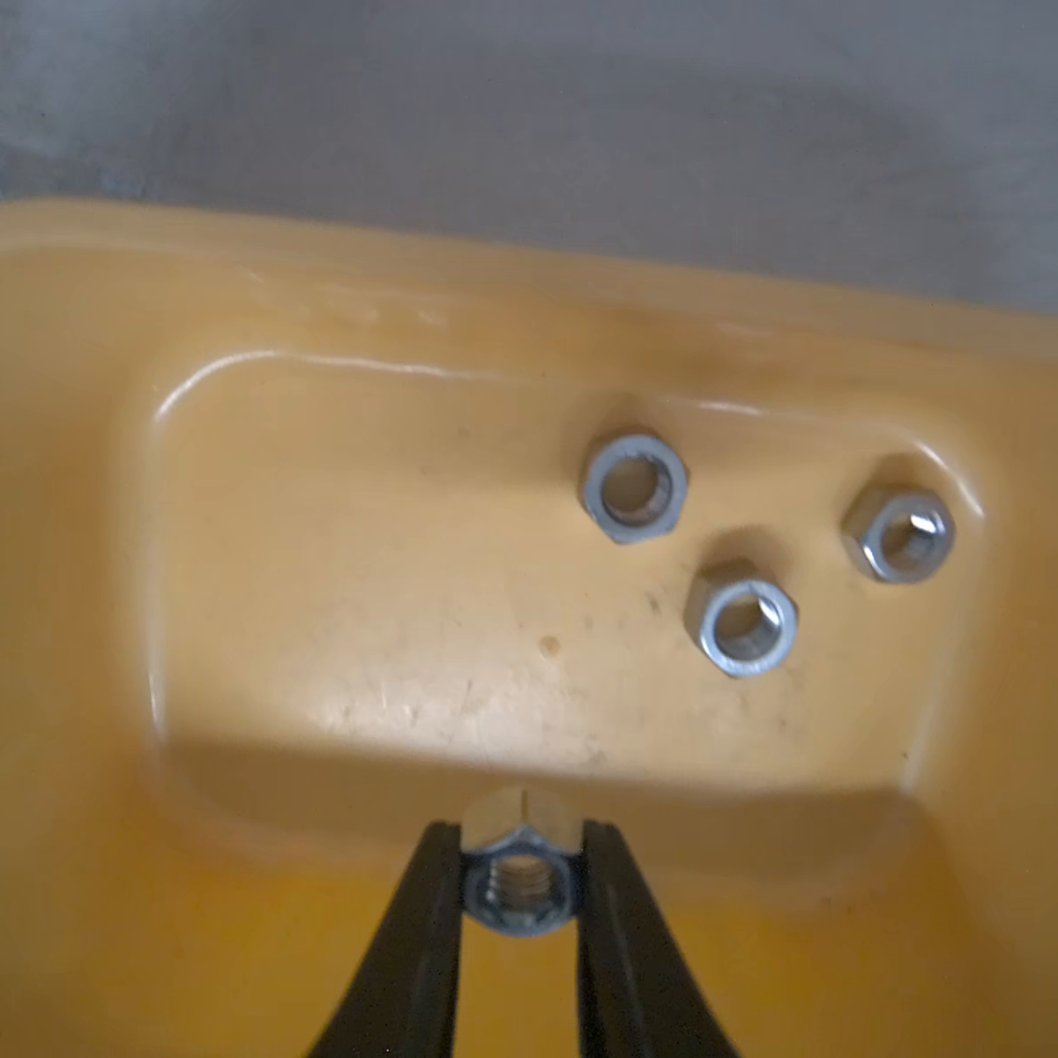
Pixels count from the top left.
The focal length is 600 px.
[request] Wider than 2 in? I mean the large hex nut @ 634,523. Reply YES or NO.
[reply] NO
